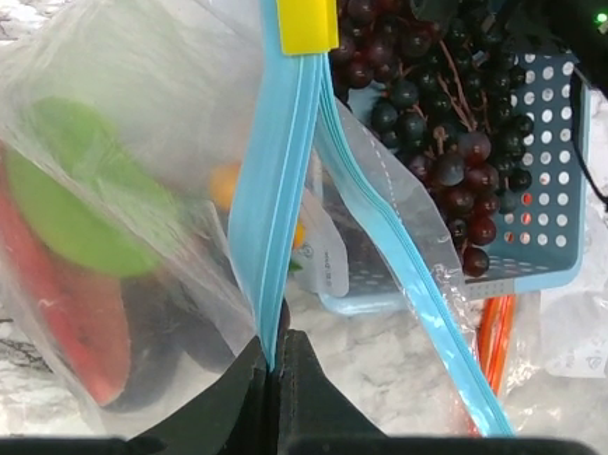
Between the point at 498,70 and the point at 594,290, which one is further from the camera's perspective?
the point at 594,290

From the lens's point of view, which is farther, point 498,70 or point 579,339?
point 579,339

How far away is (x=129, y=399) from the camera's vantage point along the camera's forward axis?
31.3 centimetres

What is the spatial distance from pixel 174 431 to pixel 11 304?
0.872ft

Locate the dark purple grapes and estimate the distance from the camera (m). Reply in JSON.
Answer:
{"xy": [426, 84], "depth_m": 0.377}

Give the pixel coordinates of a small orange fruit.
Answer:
[223,182]

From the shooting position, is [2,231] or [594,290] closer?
[2,231]

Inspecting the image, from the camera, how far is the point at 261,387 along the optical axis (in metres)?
0.10

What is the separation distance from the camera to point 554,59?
0.39 m

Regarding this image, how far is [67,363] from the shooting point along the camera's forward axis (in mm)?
306

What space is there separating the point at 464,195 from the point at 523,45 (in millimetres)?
93

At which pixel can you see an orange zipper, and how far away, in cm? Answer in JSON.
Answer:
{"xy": [496, 335], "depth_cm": 43.8}

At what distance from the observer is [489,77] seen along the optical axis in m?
0.40

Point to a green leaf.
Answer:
(77, 196)

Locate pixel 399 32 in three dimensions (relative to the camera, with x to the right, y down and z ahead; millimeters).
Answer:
(58, -116, 339)

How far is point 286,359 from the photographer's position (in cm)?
11.5

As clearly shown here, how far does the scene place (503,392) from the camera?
1.523 feet

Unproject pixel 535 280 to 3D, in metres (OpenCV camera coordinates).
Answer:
(0.157, 0.036, 0.368)

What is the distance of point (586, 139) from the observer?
1.245ft

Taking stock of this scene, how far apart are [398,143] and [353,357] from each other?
15.8cm

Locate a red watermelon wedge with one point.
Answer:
[63,310]

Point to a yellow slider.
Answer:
(303, 11)

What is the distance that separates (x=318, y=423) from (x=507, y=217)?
0.38 metres
